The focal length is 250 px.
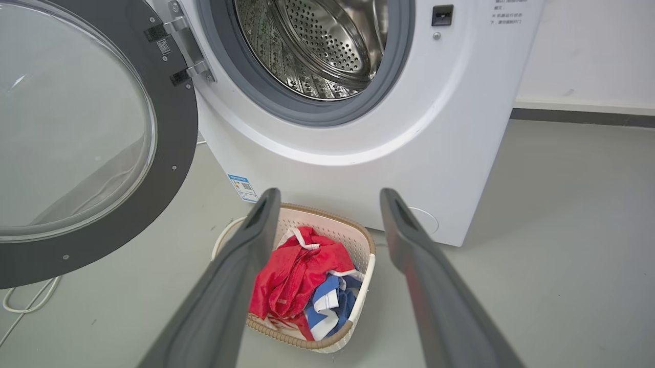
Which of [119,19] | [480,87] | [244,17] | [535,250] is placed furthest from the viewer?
[535,250]

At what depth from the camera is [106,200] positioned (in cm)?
41.7

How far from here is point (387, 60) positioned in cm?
34.8

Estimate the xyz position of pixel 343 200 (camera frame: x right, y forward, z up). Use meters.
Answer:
(0.042, 0.582, -0.043)

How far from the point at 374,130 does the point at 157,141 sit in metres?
0.38

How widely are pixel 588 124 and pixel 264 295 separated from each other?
3.606 feet

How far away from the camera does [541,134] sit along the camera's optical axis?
2.624 ft

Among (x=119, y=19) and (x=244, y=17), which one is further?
(x=244, y=17)

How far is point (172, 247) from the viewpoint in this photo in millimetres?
744

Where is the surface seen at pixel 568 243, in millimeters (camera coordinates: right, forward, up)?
(547, 544, -138)

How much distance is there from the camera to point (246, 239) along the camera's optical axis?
8.3 centimetres

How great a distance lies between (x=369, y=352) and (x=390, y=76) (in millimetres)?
487

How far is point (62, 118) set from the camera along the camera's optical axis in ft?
1.16

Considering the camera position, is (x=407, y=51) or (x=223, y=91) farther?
(x=223, y=91)

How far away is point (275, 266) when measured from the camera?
0.49 metres

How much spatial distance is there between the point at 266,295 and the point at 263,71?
44.0 cm

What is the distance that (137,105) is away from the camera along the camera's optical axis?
41.0 centimetres
